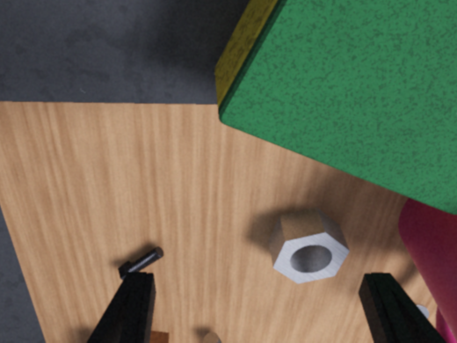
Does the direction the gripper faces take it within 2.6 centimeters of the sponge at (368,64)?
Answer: no
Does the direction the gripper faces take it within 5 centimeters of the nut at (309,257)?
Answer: no
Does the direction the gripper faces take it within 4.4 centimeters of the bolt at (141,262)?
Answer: no
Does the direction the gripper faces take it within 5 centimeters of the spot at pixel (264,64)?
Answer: yes
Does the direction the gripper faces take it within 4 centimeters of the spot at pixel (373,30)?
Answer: no
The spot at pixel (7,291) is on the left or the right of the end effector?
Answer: left
